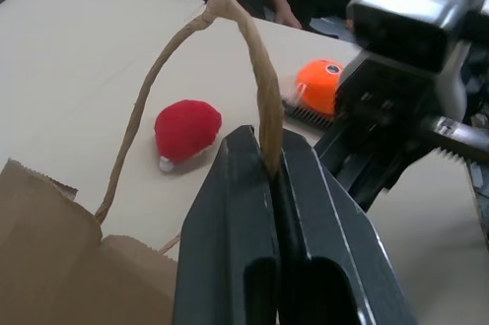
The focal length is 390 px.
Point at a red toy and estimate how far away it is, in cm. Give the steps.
Location: (187, 126)
Edge pixels: (157, 146), (215, 110)
Size in pixels = √((215 - 157)² + (146 - 110)²) = 68 px
Real size ≈ 6.6 cm
Depth = focal length · real size / size in pixels = 390 · 6.6 / 68 = 37.9 cm
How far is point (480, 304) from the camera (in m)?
0.29
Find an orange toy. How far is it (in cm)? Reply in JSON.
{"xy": [318, 77], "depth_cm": 44.8}
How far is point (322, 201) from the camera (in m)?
0.07
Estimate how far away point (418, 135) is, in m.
0.18
